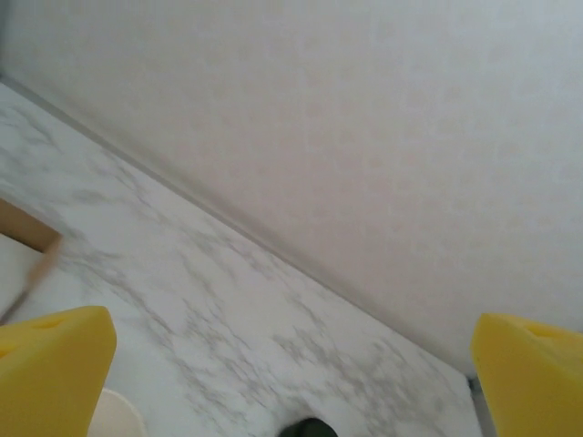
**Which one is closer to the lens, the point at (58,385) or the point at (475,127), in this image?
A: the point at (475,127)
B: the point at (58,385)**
B

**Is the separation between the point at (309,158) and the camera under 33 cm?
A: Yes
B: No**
B

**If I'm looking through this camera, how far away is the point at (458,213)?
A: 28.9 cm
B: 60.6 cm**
B

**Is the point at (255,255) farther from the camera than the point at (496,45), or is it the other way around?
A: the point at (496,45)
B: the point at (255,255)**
B

